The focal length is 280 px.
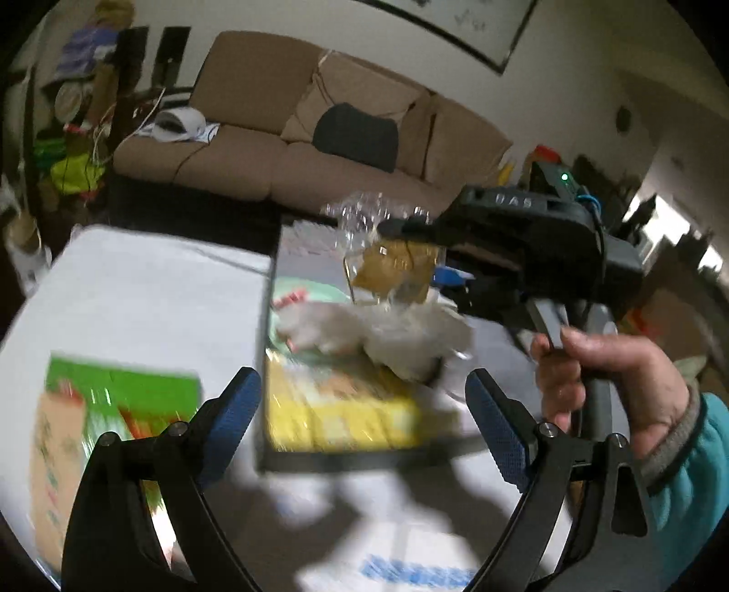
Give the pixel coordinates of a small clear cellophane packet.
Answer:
[392,260]

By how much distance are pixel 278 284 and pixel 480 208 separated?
0.986ft

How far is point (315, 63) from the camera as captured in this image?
3.157ft

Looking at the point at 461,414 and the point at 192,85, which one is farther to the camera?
the point at 192,85

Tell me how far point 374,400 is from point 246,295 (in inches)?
8.93

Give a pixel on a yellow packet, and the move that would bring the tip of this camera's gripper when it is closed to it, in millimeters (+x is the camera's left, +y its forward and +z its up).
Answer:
(337, 419), offset (23, 121, -87)

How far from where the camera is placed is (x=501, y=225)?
145 millimetres

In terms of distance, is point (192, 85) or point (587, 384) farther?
point (192, 85)

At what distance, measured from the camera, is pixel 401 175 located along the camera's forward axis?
124.9 centimetres

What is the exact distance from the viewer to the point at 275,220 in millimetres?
873

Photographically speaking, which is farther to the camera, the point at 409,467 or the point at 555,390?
the point at 409,467

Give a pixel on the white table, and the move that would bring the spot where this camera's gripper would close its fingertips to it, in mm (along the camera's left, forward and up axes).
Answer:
(151, 296), offset (284, 170, 30)

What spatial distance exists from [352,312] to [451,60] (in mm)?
1729

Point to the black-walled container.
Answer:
(267,319)

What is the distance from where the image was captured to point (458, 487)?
0.889 ft

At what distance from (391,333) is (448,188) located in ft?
4.295

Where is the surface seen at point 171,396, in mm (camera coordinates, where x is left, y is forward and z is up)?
(187, 217, -102)

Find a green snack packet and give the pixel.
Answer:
(114, 410)

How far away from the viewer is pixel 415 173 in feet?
4.474

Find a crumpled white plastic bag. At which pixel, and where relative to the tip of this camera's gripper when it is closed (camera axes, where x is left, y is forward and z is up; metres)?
(401, 333), offset (-0.045, 0.182, -0.010)

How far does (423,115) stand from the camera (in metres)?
1.237

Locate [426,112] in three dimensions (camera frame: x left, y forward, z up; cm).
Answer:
(-34.4, 123.3, 96.0)

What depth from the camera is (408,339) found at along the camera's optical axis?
12.16 inches
